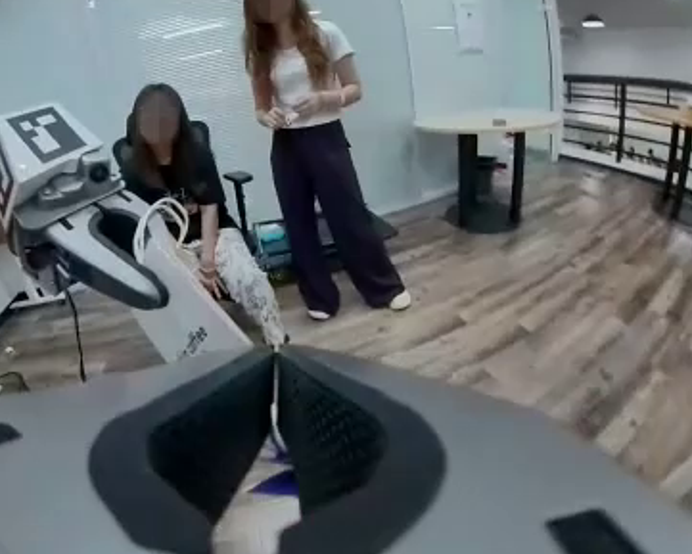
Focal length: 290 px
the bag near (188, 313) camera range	19 cm.
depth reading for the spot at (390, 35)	177 cm.
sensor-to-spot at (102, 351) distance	132 cm.
